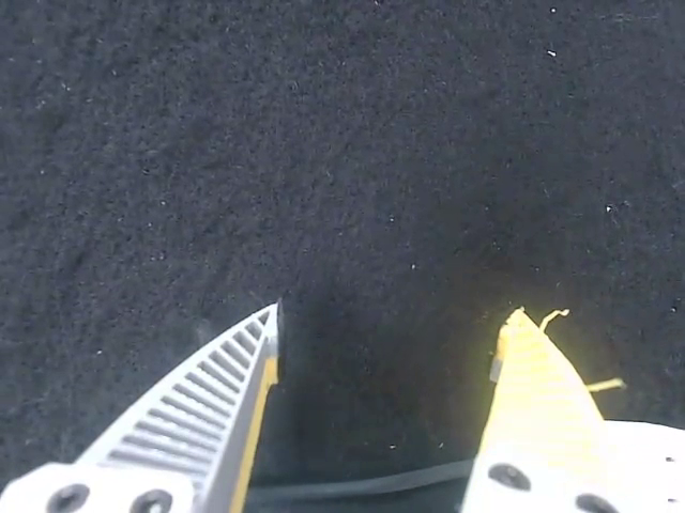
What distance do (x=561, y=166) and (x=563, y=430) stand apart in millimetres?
131

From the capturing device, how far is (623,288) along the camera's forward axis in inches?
7.19

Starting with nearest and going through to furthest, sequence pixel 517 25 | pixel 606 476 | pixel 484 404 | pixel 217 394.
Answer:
pixel 606 476
pixel 217 394
pixel 484 404
pixel 517 25

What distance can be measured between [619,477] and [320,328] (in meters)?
0.095

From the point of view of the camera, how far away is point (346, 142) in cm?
17.0

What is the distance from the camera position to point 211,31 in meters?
0.168

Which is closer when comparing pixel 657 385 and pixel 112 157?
pixel 112 157

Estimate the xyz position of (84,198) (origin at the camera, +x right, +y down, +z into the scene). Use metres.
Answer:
(-0.074, -0.016, 0.148)

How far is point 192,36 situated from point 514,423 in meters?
0.152

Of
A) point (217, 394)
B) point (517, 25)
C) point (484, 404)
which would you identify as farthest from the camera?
point (517, 25)

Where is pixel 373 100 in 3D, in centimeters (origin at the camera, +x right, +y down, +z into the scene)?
(1.6, -5.4, 17.6)

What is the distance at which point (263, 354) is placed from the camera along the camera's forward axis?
4.58 inches

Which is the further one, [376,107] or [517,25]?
[517,25]

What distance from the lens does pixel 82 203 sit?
14.8 cm

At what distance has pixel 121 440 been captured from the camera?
3.43 inches

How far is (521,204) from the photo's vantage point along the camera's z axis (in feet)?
0.593

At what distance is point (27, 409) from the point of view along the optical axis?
13.4 cm

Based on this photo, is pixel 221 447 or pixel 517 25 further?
pixel 517 25

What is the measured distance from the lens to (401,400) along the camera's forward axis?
156 millimetres

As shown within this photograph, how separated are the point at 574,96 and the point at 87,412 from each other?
0.674ft

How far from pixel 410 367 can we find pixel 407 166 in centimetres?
7.0

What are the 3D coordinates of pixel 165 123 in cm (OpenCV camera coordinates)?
(-5.3, -4.1, 15.8)

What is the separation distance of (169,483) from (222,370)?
0.111 ft
